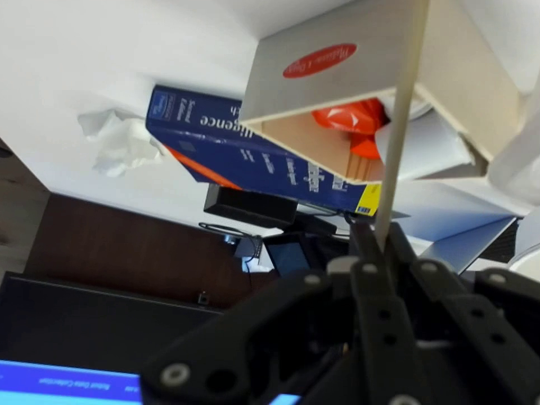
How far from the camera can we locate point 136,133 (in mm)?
524

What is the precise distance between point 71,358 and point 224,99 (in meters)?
1.289

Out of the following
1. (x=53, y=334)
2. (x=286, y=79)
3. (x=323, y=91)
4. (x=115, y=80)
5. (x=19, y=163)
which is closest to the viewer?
(x=323, y=91)

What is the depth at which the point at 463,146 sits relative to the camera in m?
0.219

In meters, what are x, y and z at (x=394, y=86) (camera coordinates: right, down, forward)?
(0.058, -0.054, 0.188)

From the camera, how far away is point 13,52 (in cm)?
40.9

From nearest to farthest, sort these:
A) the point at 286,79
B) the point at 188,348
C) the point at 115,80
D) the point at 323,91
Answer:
1. the point at 188,348
2. the point at 323,91
3. the point at 286,79
4. the point at 115,80

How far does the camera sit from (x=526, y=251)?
0.361 m

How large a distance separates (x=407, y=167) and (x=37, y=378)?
1462 mm

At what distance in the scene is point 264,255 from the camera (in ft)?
4.931

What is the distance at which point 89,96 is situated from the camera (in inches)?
18.73

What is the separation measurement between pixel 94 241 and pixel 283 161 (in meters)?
1.345

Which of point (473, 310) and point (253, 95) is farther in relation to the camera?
point (253, 95)

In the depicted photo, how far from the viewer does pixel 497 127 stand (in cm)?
24.0

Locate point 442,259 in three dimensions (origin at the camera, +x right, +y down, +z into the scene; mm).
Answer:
(316, 103, 734)

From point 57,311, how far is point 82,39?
126.7 cm

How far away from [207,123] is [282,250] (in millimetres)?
601

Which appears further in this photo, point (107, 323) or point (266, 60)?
point (107, 323)

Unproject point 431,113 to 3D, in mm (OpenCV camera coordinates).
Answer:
(91, -50, 227)

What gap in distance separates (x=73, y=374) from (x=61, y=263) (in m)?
0.386

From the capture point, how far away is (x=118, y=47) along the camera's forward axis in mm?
349

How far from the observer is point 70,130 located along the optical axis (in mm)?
640

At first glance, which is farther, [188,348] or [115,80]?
[115,80]
